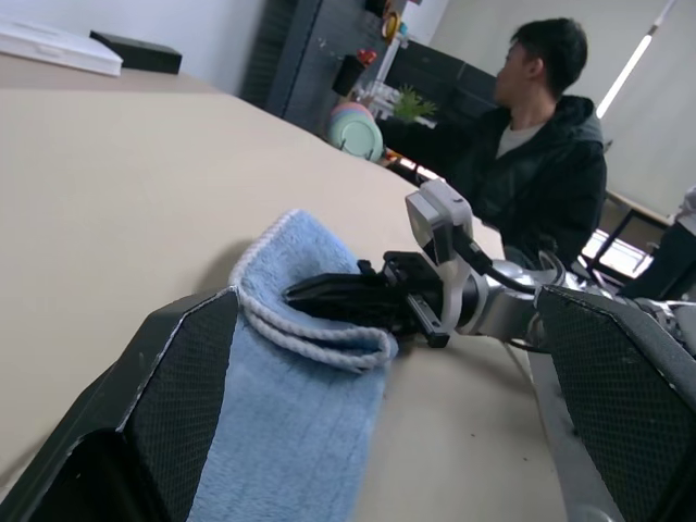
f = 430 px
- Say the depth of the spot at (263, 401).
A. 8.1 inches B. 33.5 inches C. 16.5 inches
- A
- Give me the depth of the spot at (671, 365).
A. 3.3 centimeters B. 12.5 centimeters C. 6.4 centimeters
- C
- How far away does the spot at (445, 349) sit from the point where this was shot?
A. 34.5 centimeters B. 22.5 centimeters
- A
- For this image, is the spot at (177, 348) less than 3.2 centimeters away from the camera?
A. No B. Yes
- A
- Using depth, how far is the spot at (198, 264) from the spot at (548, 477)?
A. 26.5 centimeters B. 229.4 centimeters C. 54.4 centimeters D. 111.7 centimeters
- A
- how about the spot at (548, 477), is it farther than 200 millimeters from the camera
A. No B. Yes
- B
